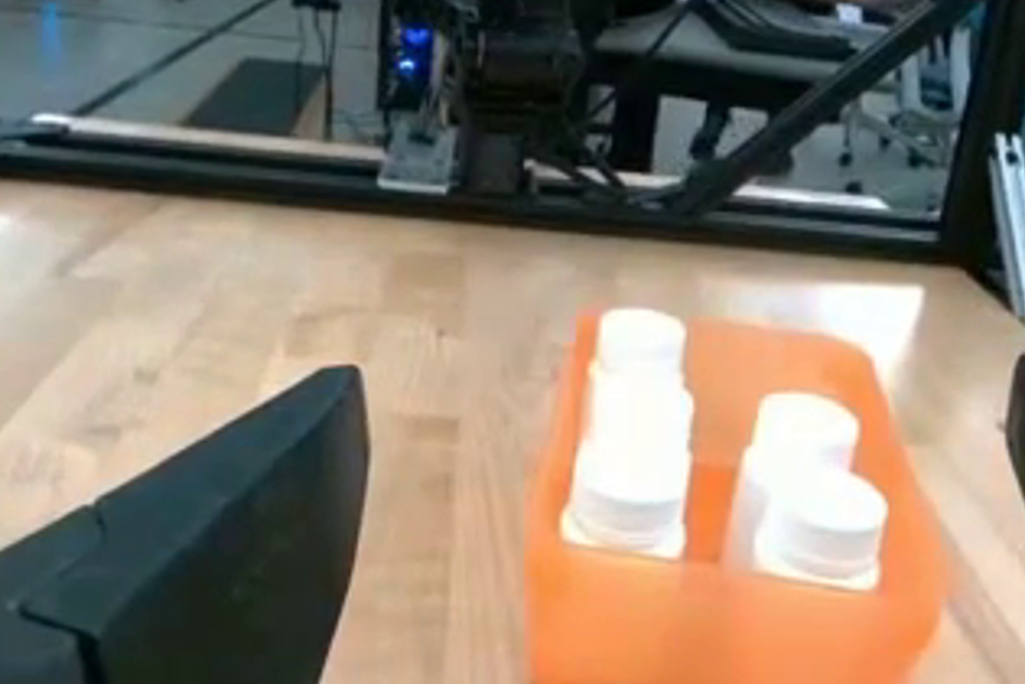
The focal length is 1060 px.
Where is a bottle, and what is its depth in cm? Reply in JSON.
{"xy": [824, 522], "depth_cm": 31.9}
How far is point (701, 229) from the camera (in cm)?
77.5
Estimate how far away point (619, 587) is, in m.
0.30
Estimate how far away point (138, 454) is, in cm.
43.3
